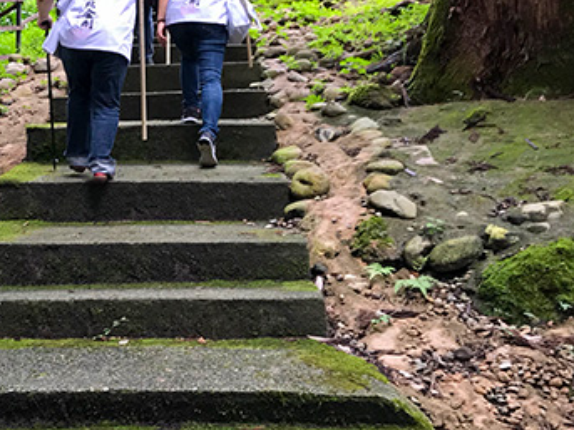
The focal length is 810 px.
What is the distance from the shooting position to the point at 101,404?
3.37m

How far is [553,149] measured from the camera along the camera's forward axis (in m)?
5.14

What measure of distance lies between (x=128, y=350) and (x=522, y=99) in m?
3.24

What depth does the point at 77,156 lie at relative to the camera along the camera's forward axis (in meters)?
5.11

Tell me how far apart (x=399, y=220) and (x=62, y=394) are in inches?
92.1

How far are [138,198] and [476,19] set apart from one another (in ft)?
8.95

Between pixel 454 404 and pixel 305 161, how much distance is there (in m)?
2.35

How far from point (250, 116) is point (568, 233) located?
2.71m

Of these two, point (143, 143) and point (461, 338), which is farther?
point (143, 143)

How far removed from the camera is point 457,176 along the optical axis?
5.17 meters

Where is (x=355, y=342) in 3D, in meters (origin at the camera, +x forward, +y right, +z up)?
(4.15, 0.31, -0.60)

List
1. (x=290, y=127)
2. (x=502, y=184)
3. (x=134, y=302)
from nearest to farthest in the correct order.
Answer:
(x=134, y=302) < (x=502, y=184) < (x=290, y=127)

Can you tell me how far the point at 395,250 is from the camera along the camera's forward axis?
4.75 meters

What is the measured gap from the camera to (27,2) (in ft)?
40.6

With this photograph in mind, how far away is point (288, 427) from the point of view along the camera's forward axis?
11.3 ft

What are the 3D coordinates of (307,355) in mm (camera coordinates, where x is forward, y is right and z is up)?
(3862, 72, -621)

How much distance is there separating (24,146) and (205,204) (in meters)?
2.46

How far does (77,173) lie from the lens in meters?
5.12

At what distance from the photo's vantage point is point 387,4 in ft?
27.7

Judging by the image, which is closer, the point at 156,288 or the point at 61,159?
the point at 156,288

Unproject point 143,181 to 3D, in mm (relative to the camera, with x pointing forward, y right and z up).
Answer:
(4935, -880, 202)

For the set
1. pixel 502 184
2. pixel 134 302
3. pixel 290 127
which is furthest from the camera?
pixel 290 127

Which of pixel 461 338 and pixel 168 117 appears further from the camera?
pixel 168 117
